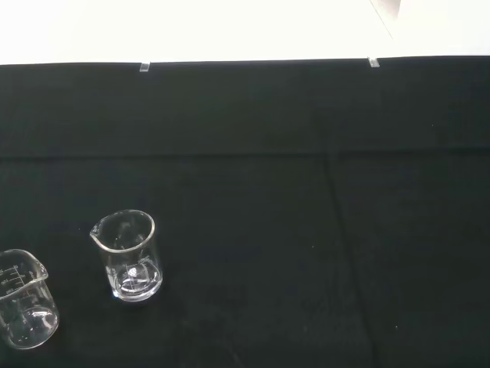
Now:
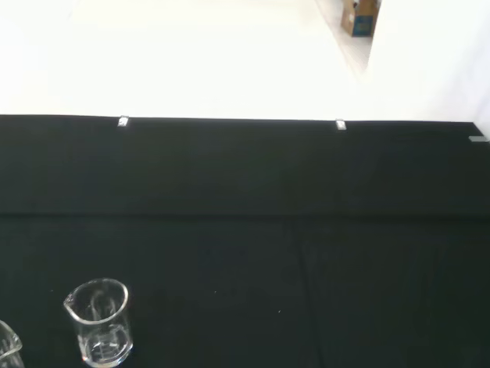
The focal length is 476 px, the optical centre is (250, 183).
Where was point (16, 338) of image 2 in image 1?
[43, 269]
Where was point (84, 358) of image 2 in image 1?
[113, 292]
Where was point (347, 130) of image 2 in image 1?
[380, 67]
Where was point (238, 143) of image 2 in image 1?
[265, 84]
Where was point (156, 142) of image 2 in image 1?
[180, 86]
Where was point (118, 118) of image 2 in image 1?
[139, 64]
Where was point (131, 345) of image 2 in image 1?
[161, 280]
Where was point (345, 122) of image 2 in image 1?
[378, 59]
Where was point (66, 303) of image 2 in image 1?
[92, 233]
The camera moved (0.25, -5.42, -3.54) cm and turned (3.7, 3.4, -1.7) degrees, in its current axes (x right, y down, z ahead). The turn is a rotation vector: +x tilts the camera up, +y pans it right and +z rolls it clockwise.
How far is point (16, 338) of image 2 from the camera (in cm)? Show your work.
In image 1: (43, 269)
Lens distortion: small
With the camera's turn undone = (43, 269) rotated by (-3.7, -3.4, 1.7) degrees = (2, 297)
Shift in y = 297 − 338 = -41 px
Pixels from centre = 297 − 183 = 114 px
Depth = (focal length × move down − pixels from centre × move ahead) / shift = (476 × (-5.42) − 114 × (-3.54)) / (-41) = (-2579.92 − (-403.56)) / (-41) = -2176.36 / (-41) = 53.1 cm
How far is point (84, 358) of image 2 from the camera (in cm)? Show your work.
In image 1: (113, 292)
Lens distortion: small
With the camera's turn undone = (113, 292) rotated by (-3.7, -3.4, 1.7) degrees = (75, 323)
Shift in y = 323 − 358 = -35 px
Pixels from centre = 323 − 183 = 140 px
Depth = (focal length × move down − pixels from centre × move ahead) / shift = (476 × (-5.42) − 140 × (-3.54)) / (-35) = (-2579.92 − (-495.6)) / (-35) = -2084.32 / (-35) = 59.6 cm
